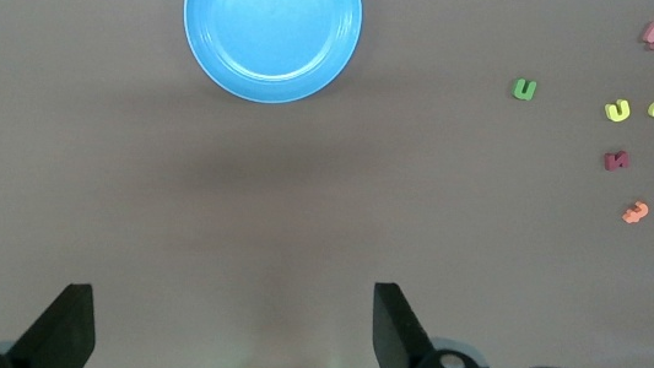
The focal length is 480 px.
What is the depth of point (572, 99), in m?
0.574
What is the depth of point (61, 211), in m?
0.612
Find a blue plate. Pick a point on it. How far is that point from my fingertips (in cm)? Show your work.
Where the fingertips would meet: at (235, 294), depth ≈ 16.4 cm
Blue plate: at (271, 12), depth ≈ 54.1 cm
Forward = object depth - fingertip depth = 54.1 - 16.4 = 37.7 cm
Right of the fingertips ≈ 1.8 cm
Down from the fingertips ≈ -17.8 cm
Distance = √(forward² + right² + down²) = √(37.7² + 1.8² + (-17.8)²) = 41.7 cm
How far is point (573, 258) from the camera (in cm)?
63.1
